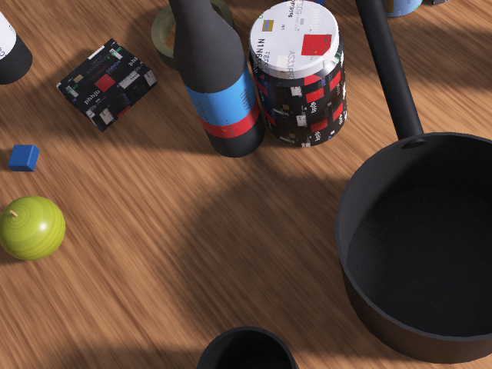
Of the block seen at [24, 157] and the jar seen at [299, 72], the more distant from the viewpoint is the block.
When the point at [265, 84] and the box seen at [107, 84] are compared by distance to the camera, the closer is the point at [265, 84].
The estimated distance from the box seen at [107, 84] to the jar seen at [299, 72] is 253mm.
